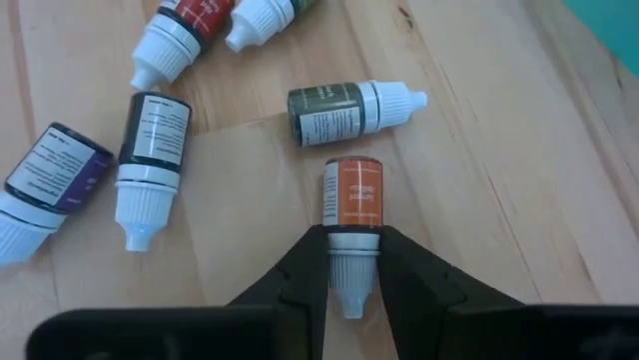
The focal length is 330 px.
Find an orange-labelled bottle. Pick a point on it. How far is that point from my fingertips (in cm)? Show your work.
Where the fingertips would meet: at (352, 237), depth ≈ 10.9 cm
Orange-labelled bottle: at (351, 195), depth ≈ 9.8 cm
Ahead = object depth − fingertip depth = 9.8 − 10.9 = -1.1 cm
Right of the fingertips ≈ -0.1 cm
Down from the fingertips ≈ -1.4 cm
Distance = √(ahead² + right² + down²) = √((-1.1)² + (-0.1)² + (-1.4)²) = 1.8 cm
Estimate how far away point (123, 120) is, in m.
0.116
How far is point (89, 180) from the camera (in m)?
0.100
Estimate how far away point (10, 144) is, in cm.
11.1
